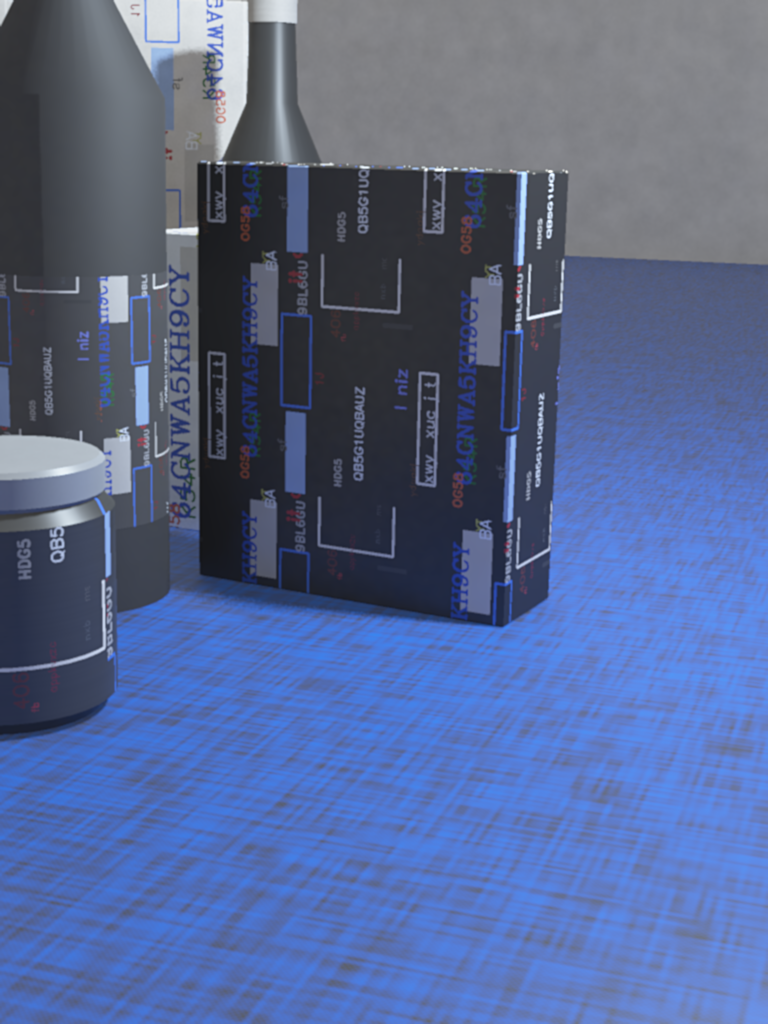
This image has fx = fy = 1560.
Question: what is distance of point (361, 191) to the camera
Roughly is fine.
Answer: About 71 centimetres

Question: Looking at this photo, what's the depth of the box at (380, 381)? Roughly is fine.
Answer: About 72 centimetres

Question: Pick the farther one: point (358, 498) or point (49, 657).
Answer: Point (358, 498)

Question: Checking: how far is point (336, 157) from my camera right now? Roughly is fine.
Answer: About 325 centimetres

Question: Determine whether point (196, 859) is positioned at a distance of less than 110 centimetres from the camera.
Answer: Yes

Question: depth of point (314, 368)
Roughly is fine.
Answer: About 74 centimetres

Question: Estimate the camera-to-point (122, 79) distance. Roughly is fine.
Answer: About 68 centimetres

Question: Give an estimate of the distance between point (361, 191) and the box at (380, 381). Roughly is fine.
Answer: About 9 centimetres

